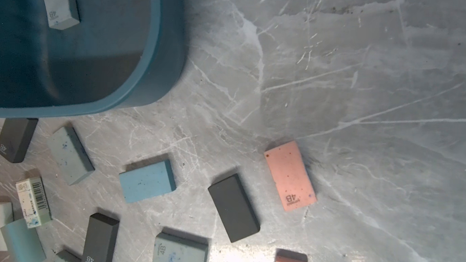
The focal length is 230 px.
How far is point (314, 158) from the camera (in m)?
0.172
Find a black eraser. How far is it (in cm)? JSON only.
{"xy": [232, 204], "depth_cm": 17.7}
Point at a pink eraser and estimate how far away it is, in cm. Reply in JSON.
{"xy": [286, 167], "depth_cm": 16.7}
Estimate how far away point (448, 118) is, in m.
0.153
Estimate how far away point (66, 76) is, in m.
0.204
